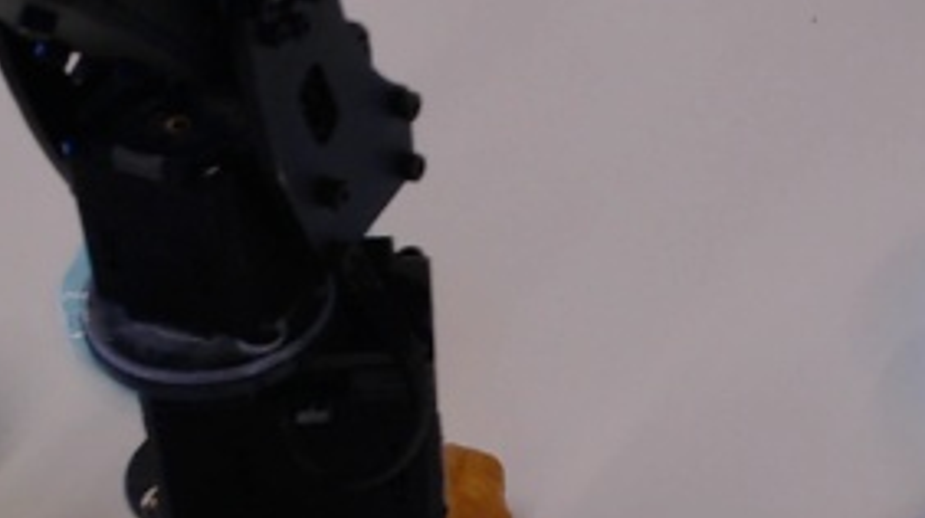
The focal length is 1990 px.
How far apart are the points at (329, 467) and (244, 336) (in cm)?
3.2
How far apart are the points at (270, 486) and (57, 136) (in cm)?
6.6
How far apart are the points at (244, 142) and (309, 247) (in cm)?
1.8
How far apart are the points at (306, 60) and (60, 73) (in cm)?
4.3
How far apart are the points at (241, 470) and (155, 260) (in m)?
0.042
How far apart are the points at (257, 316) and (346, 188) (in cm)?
2.4
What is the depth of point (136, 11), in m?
0.242
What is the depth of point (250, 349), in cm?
30.6
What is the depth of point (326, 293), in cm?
31.6
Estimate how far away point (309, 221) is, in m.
0.293
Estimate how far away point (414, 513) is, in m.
0.334
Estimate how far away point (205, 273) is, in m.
0.295
